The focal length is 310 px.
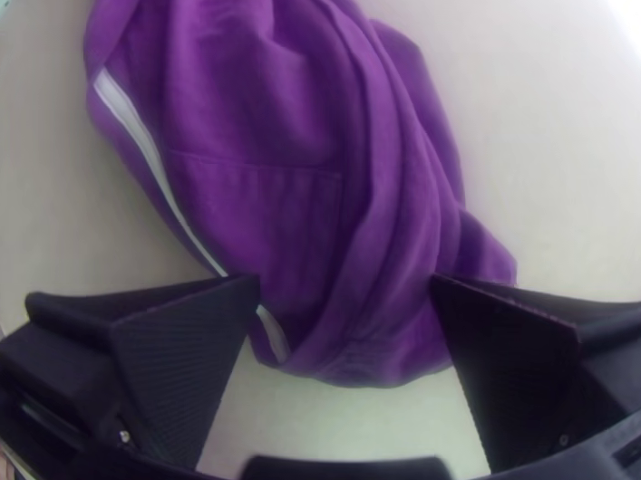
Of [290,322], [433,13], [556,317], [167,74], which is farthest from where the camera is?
[433,13]

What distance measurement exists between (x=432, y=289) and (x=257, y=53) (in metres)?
0.104

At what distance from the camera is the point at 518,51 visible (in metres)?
0.149

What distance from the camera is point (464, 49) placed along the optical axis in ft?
0.486

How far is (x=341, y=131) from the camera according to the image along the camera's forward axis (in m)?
0.098

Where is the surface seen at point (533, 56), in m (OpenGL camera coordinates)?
(0.146, 0.123, -0.149)

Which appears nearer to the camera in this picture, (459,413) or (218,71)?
(218,71)

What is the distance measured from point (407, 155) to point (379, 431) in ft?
0.497

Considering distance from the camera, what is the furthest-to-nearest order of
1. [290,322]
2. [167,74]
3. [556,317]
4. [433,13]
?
[433,13]
[290,322]
[167,74]
[556,317]

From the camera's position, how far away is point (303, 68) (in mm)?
97

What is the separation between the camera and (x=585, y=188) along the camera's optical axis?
0.152 m

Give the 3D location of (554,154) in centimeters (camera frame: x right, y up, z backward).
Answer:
(14.8, 5.0, -15.1)

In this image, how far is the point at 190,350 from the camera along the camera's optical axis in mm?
72

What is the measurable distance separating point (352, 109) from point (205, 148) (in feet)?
0.172

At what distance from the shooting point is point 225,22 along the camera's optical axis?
9.2cm

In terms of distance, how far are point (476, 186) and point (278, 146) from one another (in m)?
0.109

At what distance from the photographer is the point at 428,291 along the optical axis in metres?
0.106

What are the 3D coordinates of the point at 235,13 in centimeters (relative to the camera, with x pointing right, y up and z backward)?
(-3.5, 8.3, -9.1)

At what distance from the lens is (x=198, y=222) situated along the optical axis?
108 millimetres

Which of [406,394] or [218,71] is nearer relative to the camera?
[218,71]

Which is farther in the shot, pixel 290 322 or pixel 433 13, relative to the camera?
pixel 433 13

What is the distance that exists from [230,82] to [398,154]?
2.54 inches

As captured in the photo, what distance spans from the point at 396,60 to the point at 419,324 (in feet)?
0.348
